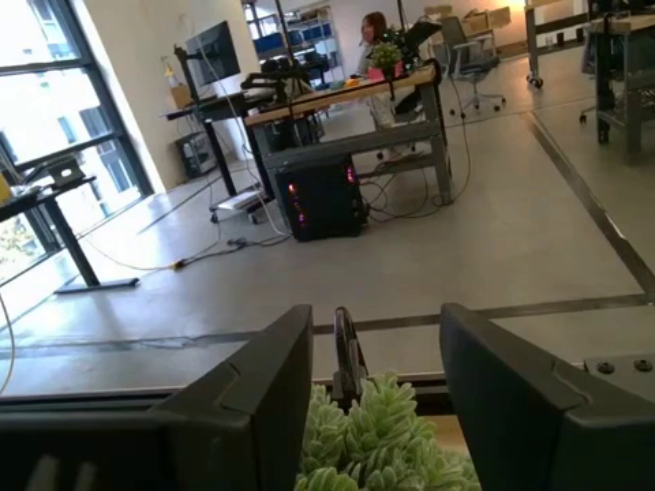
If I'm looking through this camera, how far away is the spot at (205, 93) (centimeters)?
342.2 cm
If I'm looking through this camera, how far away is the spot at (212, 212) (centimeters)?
397.5 cm
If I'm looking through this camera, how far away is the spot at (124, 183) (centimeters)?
513.9 cm
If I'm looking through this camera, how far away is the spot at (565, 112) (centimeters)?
421.7 cm
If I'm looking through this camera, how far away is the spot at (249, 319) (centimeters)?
224.0 cm
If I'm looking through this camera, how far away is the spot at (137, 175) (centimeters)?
526.7 cm
